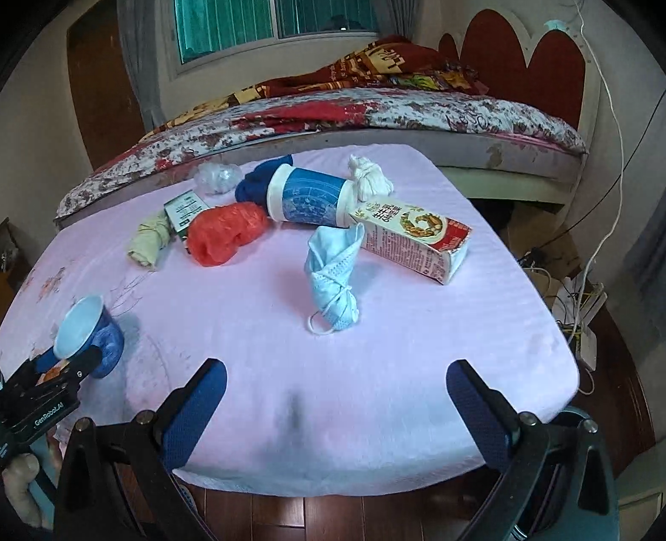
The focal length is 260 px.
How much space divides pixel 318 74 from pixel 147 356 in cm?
162.6

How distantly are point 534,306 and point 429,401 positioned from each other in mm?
135

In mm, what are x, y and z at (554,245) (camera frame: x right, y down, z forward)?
(840, -110, 722)

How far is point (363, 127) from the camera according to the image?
53.0 cm

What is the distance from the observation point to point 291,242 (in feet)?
0.934

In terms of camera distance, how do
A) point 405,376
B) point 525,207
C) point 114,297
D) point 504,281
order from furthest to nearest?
point 525,207 → point 114,297 → point 504,281 → point 405,376

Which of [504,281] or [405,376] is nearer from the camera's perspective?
[405,376]

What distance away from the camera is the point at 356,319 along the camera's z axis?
0.642 ft

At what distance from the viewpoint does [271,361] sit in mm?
181

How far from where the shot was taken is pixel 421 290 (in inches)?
8.39

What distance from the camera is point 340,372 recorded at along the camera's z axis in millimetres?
169

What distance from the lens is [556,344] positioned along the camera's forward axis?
0.488 ft

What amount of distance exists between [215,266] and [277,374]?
15.7 cm

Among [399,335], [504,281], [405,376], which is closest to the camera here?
[405,376]

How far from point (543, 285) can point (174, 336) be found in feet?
3.010

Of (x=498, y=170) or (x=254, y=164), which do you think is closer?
(x=254, y=164)

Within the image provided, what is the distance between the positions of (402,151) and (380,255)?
1.078ft

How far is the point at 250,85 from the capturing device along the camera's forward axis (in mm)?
1509

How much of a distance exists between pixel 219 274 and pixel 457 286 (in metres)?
0.235

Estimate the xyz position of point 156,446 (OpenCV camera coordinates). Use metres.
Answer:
(-0.054, 0.052, 0.051)

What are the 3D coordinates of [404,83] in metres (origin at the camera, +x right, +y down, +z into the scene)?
(0.357, -0.962, 1.039)

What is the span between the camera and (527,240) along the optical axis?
795 millimetres

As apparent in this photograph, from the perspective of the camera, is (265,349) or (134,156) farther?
(134,156)
